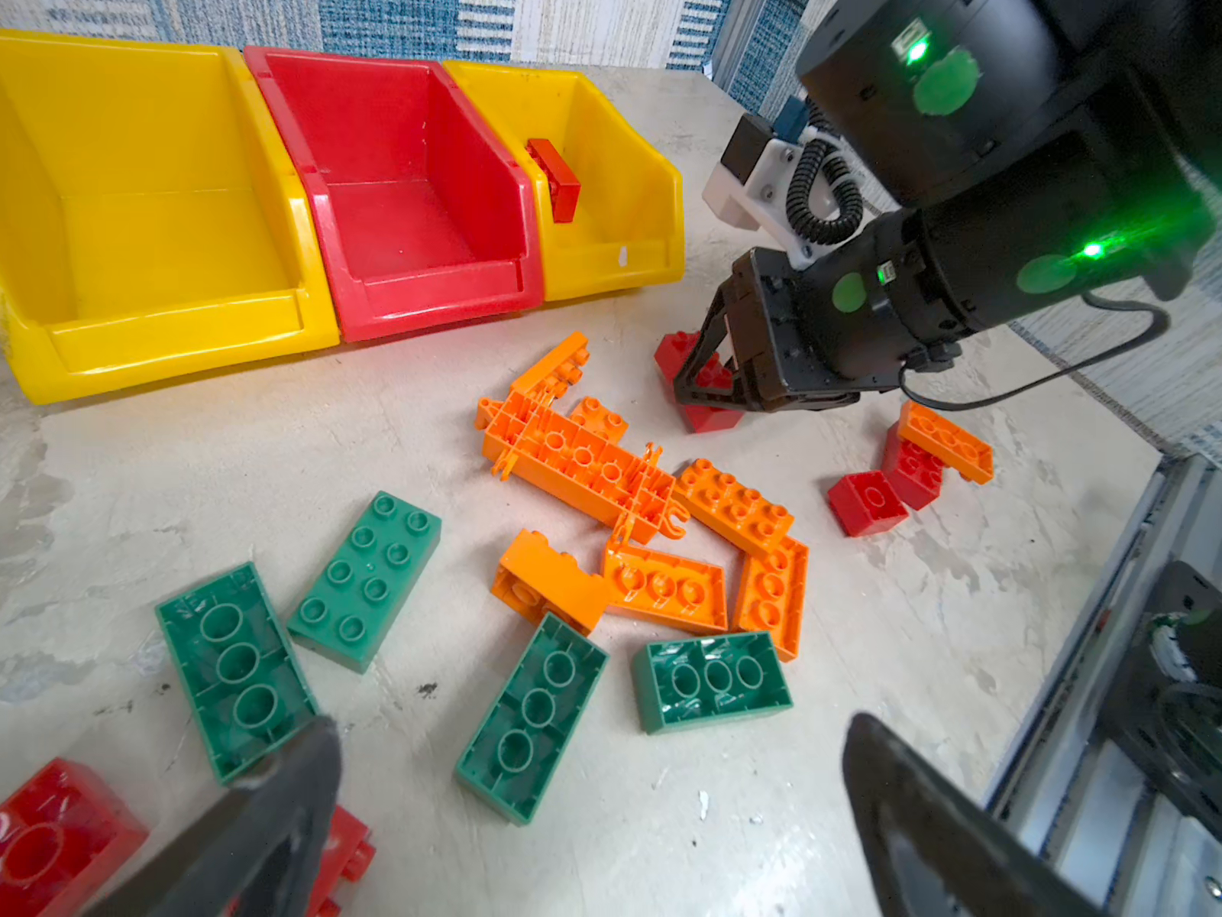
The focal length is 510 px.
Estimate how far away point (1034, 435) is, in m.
0.45
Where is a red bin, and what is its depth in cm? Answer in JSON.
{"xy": [417, 186], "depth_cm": 39.7}
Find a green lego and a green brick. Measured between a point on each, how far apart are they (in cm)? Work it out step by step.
Green lego: at (254, 704), depth ~ 17.8 cm
Green brick: at (514, 753), depth ~ 19.4 cm
Gap in the image plane ~ 9.1 cm
Depth gap = 19.4 - 17.8 = 1.6 cm
Distance = sqrt(gap in the image plane**2 + depth gap**2) = sqrt(9.1**2 + 1.6**2) = 9.2 cm
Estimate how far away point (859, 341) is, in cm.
22.2
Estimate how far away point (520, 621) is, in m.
0.24
